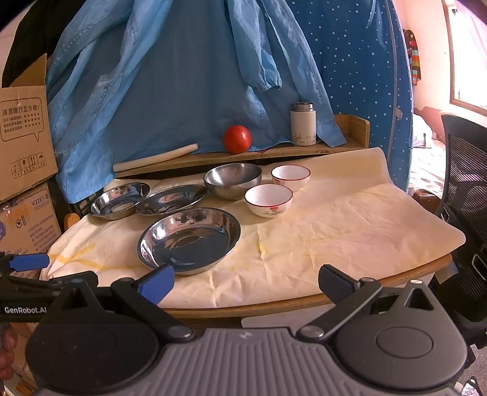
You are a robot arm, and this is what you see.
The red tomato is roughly 6.8 cm across.
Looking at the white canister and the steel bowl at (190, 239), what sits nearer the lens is the steel bowl.
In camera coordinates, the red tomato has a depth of 50.5 cm.
